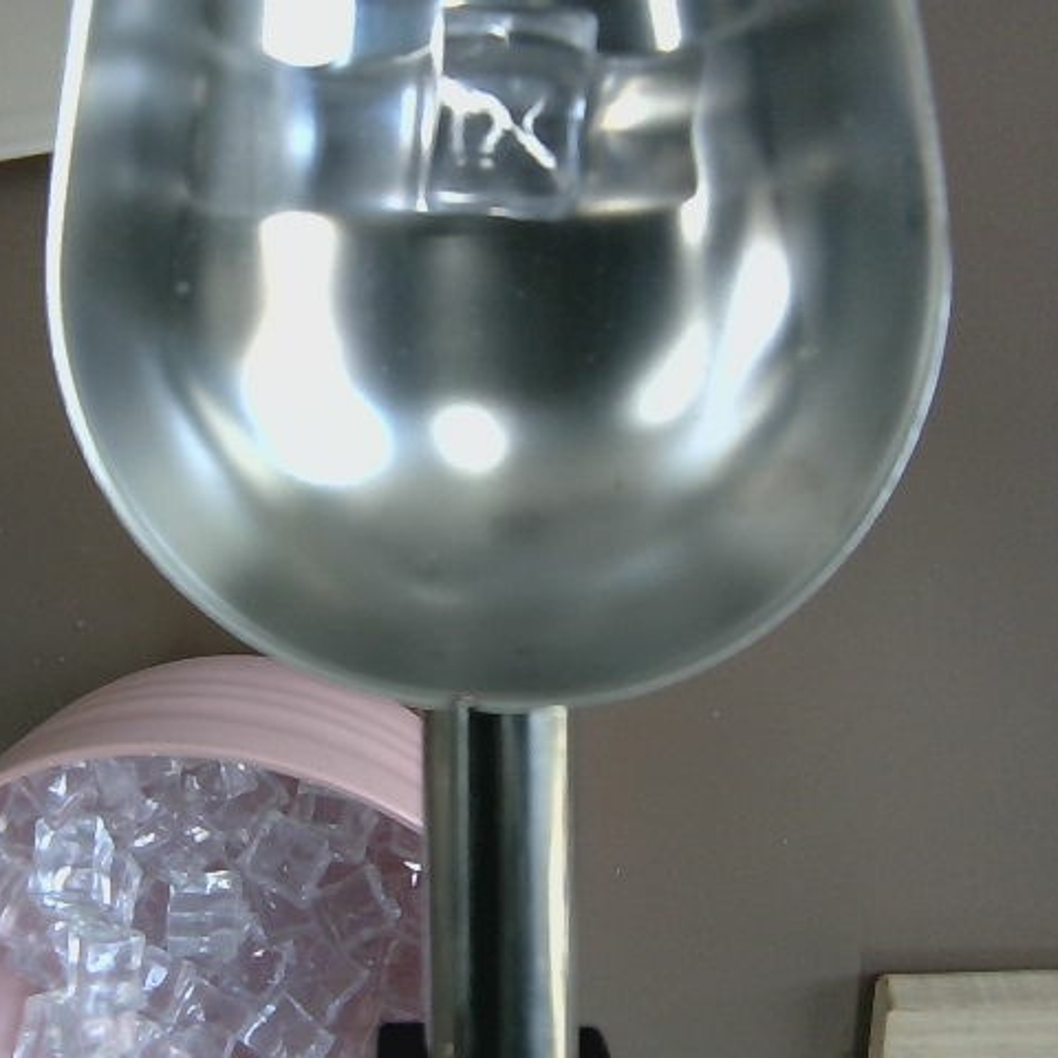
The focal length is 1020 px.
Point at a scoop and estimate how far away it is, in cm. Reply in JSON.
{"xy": [499, 340], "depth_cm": 13.2}
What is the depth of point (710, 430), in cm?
13.2
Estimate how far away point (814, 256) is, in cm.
13.1
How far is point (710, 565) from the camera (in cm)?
12.8
